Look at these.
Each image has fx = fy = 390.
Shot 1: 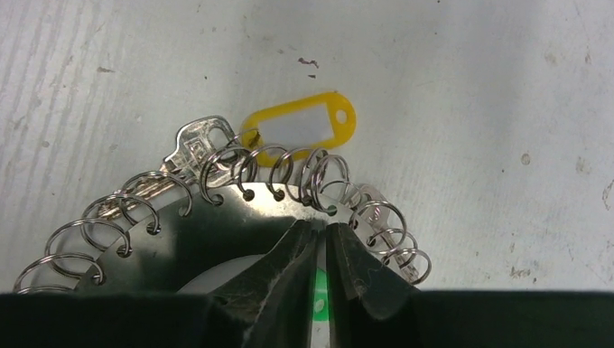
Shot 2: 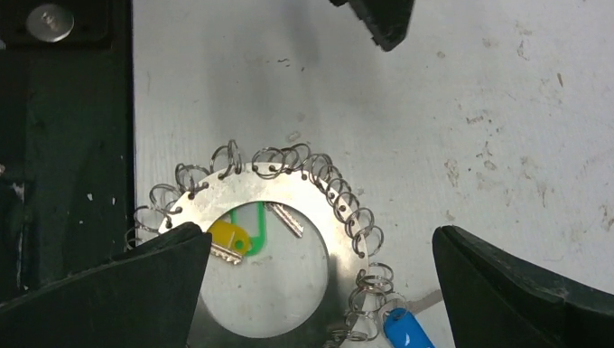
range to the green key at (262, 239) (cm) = 26.1
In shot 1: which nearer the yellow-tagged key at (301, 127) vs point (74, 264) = point (74, 264)
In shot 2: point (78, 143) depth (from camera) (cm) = 26.9
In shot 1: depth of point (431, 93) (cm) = 18.0
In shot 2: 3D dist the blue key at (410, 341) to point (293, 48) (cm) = 22.7
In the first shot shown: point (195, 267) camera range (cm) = 14.2
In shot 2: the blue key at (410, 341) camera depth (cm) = 24.7
